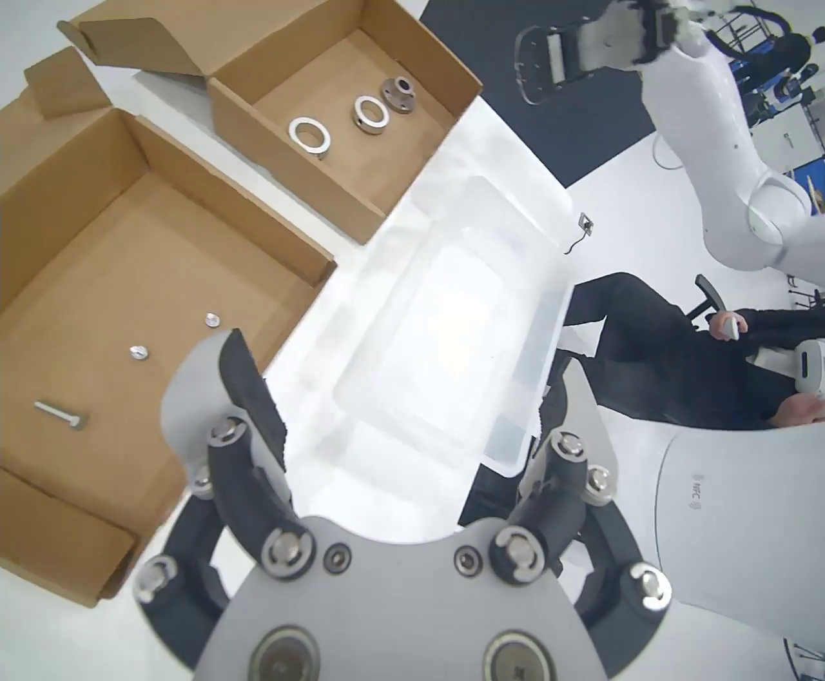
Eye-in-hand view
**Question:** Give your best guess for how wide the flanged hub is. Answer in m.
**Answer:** 0.047 m

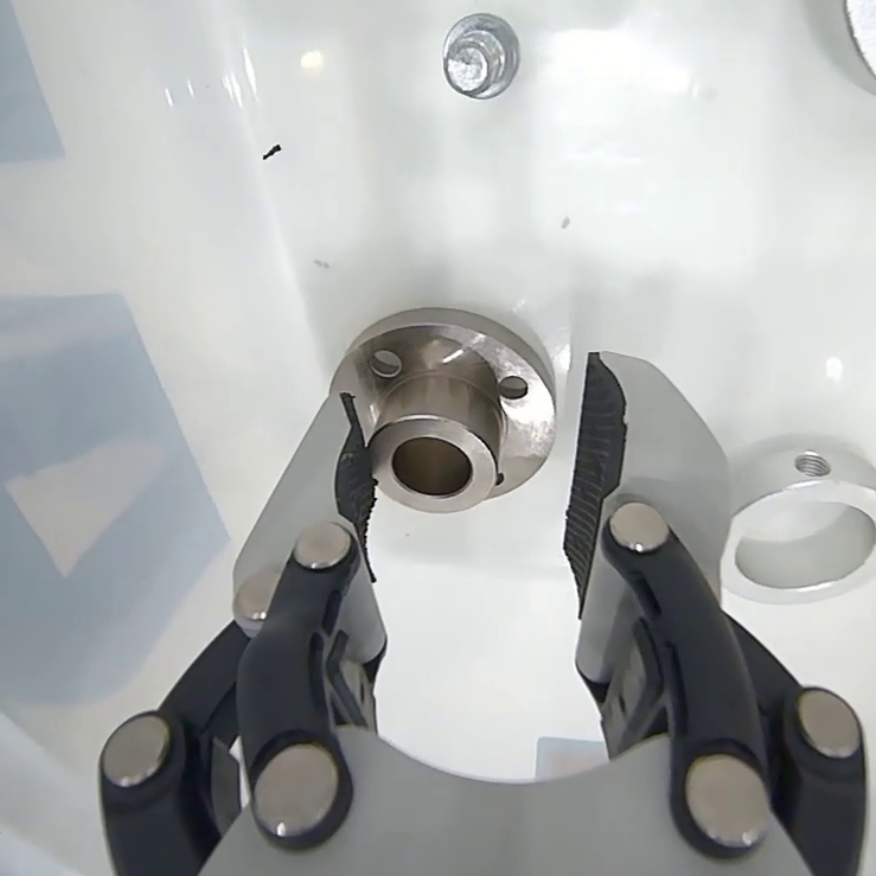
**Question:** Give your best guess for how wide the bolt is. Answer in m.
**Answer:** 0.013 m

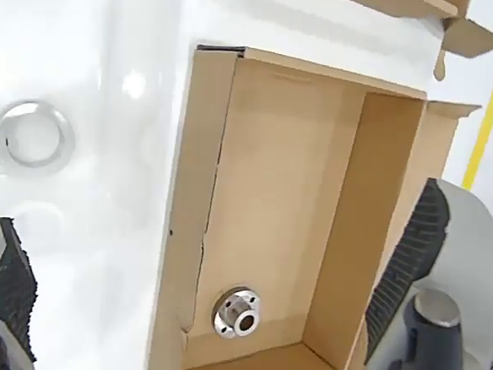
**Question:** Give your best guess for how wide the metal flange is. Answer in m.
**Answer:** 0.048 m

